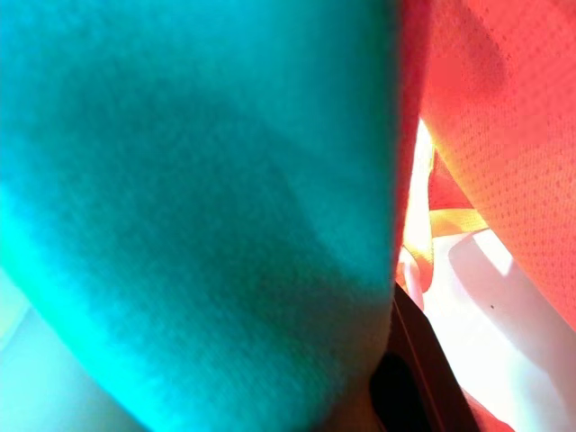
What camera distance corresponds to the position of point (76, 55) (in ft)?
0.151

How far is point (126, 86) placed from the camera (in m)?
0.048

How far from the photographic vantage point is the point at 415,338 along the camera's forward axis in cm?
6.8

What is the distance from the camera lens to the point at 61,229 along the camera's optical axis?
48 millimetres

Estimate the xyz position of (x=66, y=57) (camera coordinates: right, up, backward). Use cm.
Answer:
(-2.8, 2.1, -4.5)

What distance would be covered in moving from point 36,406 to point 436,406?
0.205 ft

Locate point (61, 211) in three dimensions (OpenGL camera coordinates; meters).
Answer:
(-0.030, 0.000, -0.047)

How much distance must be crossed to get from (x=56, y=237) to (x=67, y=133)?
0.046ft

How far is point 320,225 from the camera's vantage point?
6.0 cm

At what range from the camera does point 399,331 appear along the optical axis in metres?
0.069

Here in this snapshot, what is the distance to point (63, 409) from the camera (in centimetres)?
5.1

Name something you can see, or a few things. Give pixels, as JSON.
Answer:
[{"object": "teal strap", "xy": [199, 199]}]

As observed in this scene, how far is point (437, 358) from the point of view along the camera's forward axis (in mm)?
67
